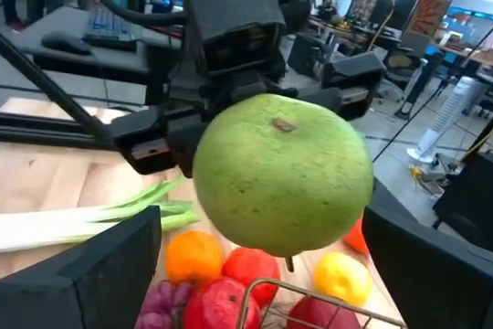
In the wrist image, what vertical offset does the yellow lemon at 343,281 have from the end effector's pointing axis?
Down: 22.1 cm

the depth at the yellow lemon at 343,281?
38.6 cm

Which direction, left or right, aligns the end effector with the orange at 193,256?
Left

The orange at 193,256: does the gripper go up or down in its camera picture to point straight at it?
Down

Looking down from my wrist, is the yellow lemon at 343,281 off to my left? Return a boolean.
False

What's the forward offset of the orange at 193,256 from the fingertips along the tool axis?
19.3 cm

